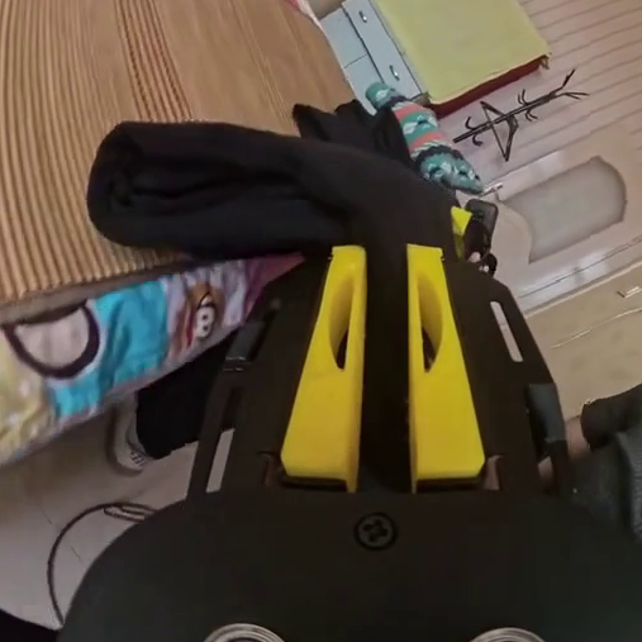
> What depth would a depth sensor at the camera report for the point at (494, 133)?
A. 3.5 ft B. 11.9 ft C. 21.8 ft D. 6.5 ft
D.
> What's the distance to the point at (264, 51) from the camera position?
A. 1.4 ft B. 3.2 ft C. 2.1 ft D. 4.9 ft
C.
> Please tell me the depth of the point at (559, 252) as seen from the camera.
A. 14.0 ft B. 7.0 ft C. 28.3 ft D. 56.9 ft
B.
> How much distance separates the camera from the point at (583, 270)?
A. 4.4 ft B. 6.8 ft
B.
> Taking 2.8 ft as the threshold, is the point at (461, 134) beyond it from the camera?
A. No B. Yes
B.
> Please report the distance between the lens and the point at (465, 99).
A. 2.0 ft B. 6.3 ft C. 1.1 ft D. 3.5 ft
B.
